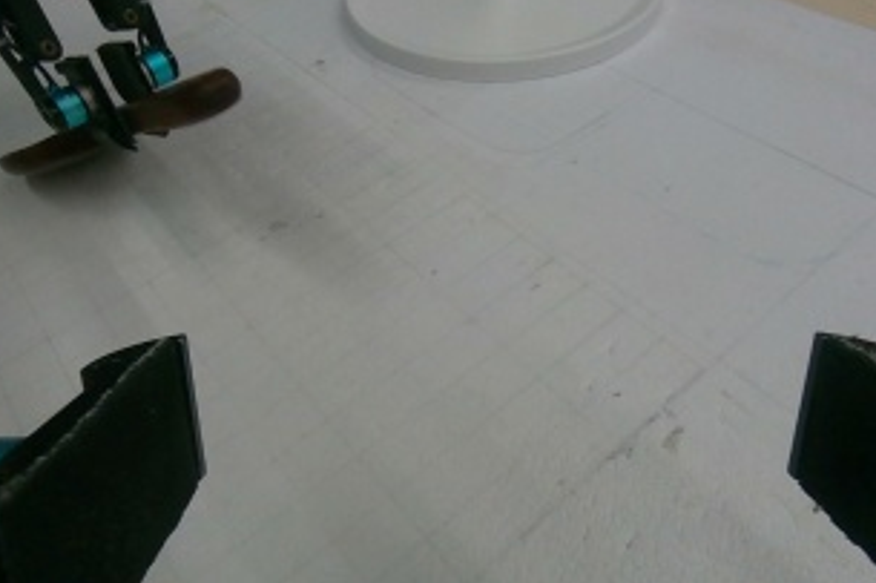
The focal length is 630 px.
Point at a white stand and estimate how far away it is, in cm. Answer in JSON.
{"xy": [475, 35], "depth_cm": 37.1}
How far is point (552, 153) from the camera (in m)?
0.314
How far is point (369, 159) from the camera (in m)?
0.326
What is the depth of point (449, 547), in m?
0.202
